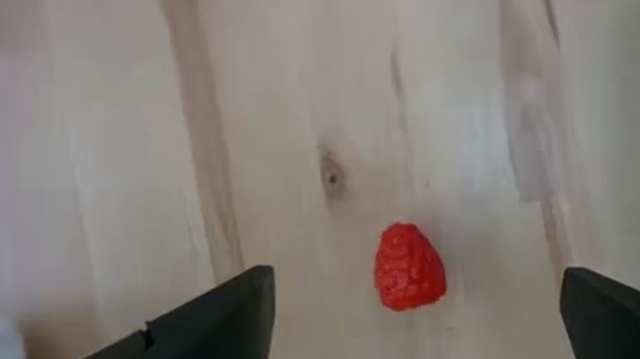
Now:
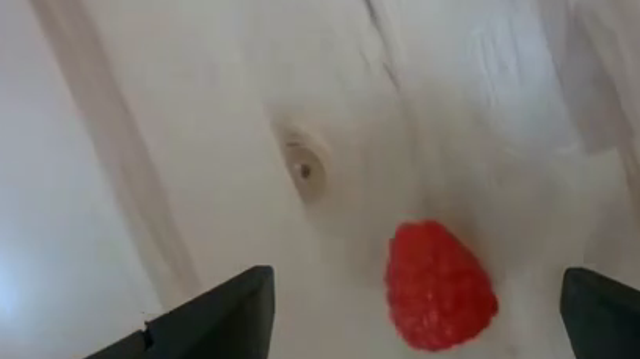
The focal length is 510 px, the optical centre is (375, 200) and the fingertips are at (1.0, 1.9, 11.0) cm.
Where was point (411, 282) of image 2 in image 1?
[391, 262]
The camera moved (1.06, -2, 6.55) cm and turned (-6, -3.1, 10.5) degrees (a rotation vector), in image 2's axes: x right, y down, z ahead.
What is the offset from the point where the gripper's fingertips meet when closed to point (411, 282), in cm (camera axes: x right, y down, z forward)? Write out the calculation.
Same point in image 1: (391, 262)
Lens distortion: small
Without the rotation = (391, 262) rotated by (6, 3.1, -10.5) degrees = (425, 202)
Parallax in y = 202 − 282 = -80 px
Pixels from centre = 202 − 200 = 2 px
Depth = (focal length × move down − pixels from centre × move ahead) ÷ parallax = (510 × (-2) − 2 × 6.55) ÷ (-80) = (-1020 − 13.1) ÷ (-80) = -1033.1 ÷ (-80) = 12.9 cm
Right of the camera = (x − centre x) × depth ÷ focal length = (411 − 375) × 12.9 ÷ 510 = 0.9 cm
Down from the camera = (y − centre y) × depth ÷ focal length = (282 − 200) × 12.9 ÷ 510 = 2.1 cm
Offset = (right, down, depth) − fingertips = (0.9, 2.1, 12.9) − (1.0, 1.9, 11.0) = (-0.1, 0.2, 1.9) cm
Would closing now pinch that exact spot? no
